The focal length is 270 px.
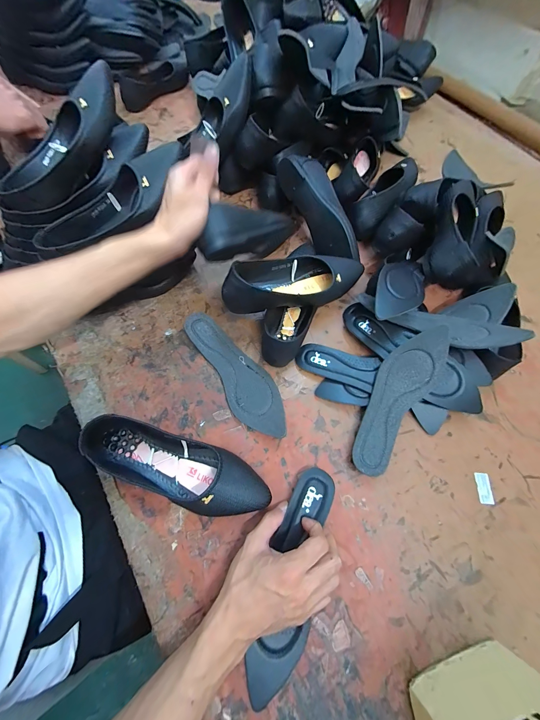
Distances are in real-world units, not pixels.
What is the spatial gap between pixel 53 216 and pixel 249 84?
0.41 meters

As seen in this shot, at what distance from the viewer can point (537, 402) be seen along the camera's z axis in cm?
45.2

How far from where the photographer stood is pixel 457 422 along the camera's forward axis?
43.0 cm

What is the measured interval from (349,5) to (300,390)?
3.422 feet

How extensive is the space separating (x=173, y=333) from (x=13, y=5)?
3.180ft

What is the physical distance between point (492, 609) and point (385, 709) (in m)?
0.17

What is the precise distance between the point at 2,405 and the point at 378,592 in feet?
5.15

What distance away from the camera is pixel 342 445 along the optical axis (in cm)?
40.6

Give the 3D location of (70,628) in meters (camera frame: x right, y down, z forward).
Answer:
(-0.250, 0.337, 0.339)

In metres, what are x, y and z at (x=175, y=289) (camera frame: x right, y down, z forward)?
(-0.176, -0.131, 0.505)

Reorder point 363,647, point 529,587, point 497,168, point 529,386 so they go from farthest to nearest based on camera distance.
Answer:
1. point 497,168
2. point 529,386
3. point 529,587
4. point 363,647

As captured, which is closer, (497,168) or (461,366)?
(461,366)

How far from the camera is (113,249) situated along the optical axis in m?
0.33

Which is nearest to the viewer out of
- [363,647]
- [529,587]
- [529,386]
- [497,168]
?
[363,647]

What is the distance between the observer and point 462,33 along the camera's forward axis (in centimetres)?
76.7

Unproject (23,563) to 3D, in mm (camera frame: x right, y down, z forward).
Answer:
(-283, 234, 311)

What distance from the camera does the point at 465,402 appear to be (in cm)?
40.8

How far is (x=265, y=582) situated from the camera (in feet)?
0.93

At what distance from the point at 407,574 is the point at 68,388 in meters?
0.54

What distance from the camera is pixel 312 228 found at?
1.706 ft

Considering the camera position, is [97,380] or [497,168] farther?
[497,168]

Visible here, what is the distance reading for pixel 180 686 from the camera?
0.26m
